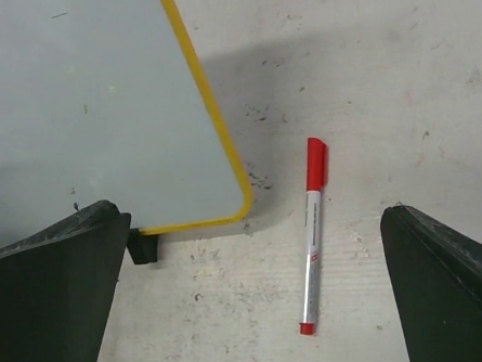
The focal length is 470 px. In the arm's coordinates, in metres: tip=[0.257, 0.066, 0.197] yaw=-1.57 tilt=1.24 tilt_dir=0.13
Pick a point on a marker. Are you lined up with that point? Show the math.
Marker: at (317, 152)
Going straight down, the gripper lands at: (361, 269)
Error right in the picture ≈ -0.025 m
Error up in the picture ≈ 0.087 m
Picture right, in the arm's axes = (cos(yaw), sin(yaw)) = (cos(-1.57), sin(-1.57)) = (0.001, -1.000)
Picture up, in the arm's axes = (-sin(yaw), cos(yaw)) = (1.000, 0.001)
Move = error right × picture right + error up × picture up = -0.025 × (0.001, -1.000) + 0.087 × (1.000, 0.001) = (0.087, 0.025) m
Goal = tip + move = (0.257, 0.066) + (0.087, 0.025) = (0.344, 0.091) m
Length of the move = √(0.087² + 0.025²) = 0.091 m
Lined up (within 0.02 m)? 0.091 ≥ 0.02, so no
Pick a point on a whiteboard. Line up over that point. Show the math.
Whiteboard: at (2, 60)
Going straight down, the gripper lands at: (361, 269)
Error right in the picture ≈ -0.188 m
Error up in the picture ≈ 0.121 m
Picture right, in the arm's axes = (cos(yaw), sin(yaw)) = (cos(-1.57), sin(-1.57)) = (0.001, -1.000)
Picture up, in the arm's axes = (-sin(yaw), cos(yaw)) = (1.000, 0.001)
Move = error right × picture right + error up × picture up = -0.188 × (0.001, -1.000) + 0.121 × (1.000, 0.001) = (0.121, 0.188) m
Goal = tip + move = (0.257, 0.066) + (0.121, 0.188) = (0.378, 0.254) m
Length of the move = √(0.121² + 0.188²) = 0.224 m
Lined up already (within 0.02 m)? 0.224 ≥ 0.02, so no
